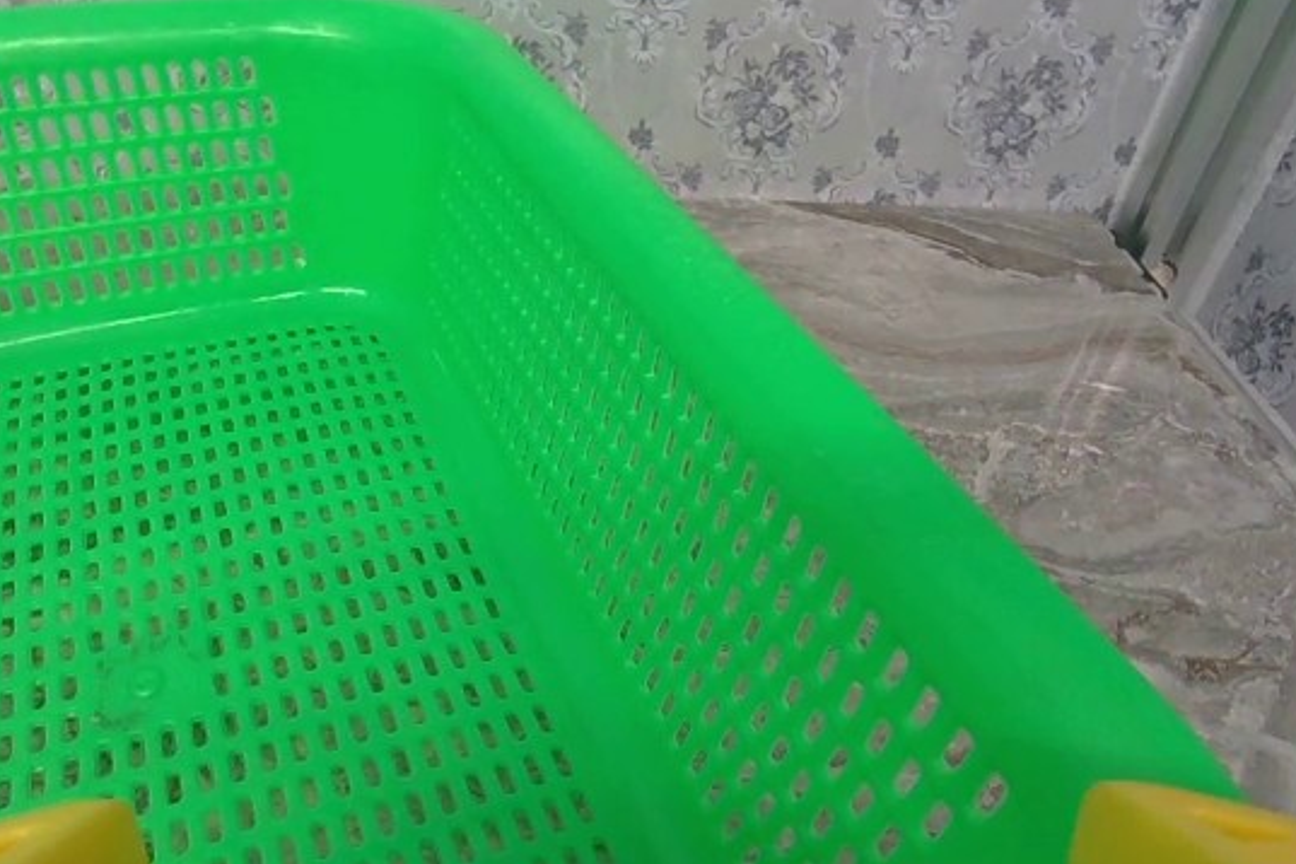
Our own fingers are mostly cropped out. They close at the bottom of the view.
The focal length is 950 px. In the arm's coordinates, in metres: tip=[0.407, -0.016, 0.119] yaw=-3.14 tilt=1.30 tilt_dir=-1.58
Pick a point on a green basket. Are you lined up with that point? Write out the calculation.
Green basket: pixel (621, 216)
Spot straight below the gripper: below the picture
Offset right in the picture ≈ 0.004 m
Offset up in the picture ≈ 0.147 m
Picture right, in the arm's axes = (cos(yaw), sin(yaw)) = (cos(-3.14), sin(-3.14)) = (-1.000, -0.002)
Picture up, in the arm's axes = (-sin(yaw), cos(yaw)) = (0.002, -1.000)
Move = offset right × picture right + offset up × picture up = 0.004 × (-1.000, -0.002) + 0.147 × (0.002, -1.000) = (-0.004, -0.147) m
New position = tip + move = (0.407, -0.016) + (-0.004, -0.147) = (0.403, -0.163) m
Length of the move = √((-0.004)² + (-0.147)²) = 0.147 m
Lined up (within 0.02 m)? 0.147 ≥ 0.02, so no
